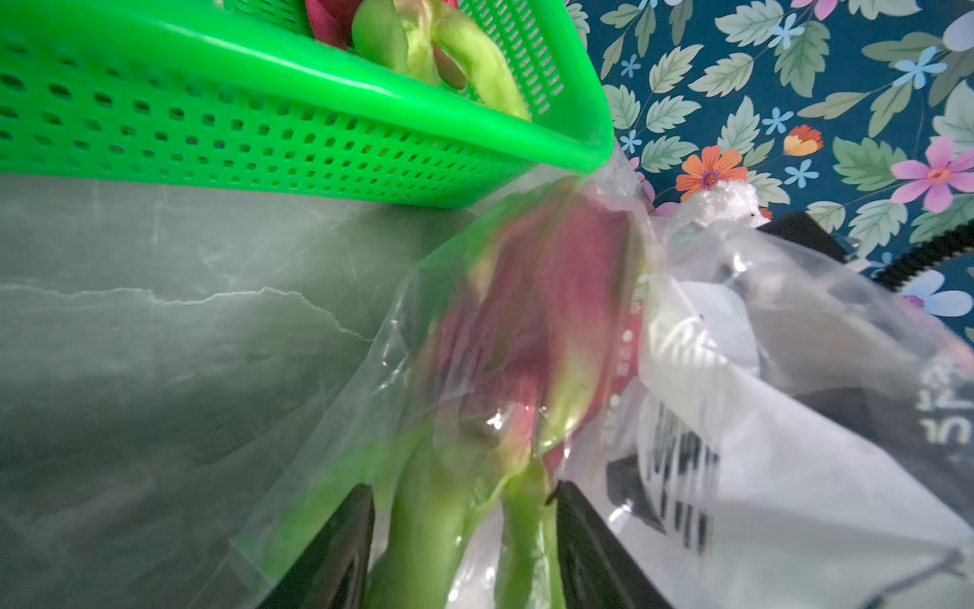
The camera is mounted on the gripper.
With the camera turning rightward, would whatever is at the centre of the current view leave the shot earlier or later than the basket at (315, 79)? later
Someone sharing the camera's viewpoint is told to glance toward the basket at (315, 79). With 12 o'clock straight ahead, should they glance nearer 9 o'clock or 3 o'clock? 9 o'clock
